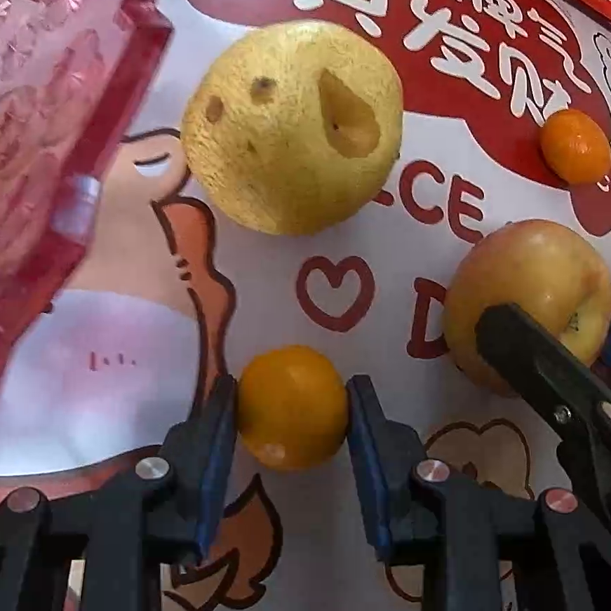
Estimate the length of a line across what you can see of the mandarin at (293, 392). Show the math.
Real size ≈ 3.5 cm
Endpoints: (293, 344), (293, 471)
Apparent size = 471 − 344 = 127 px
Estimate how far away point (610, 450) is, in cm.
7.4
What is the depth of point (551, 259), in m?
0.114
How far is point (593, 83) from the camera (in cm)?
27.2
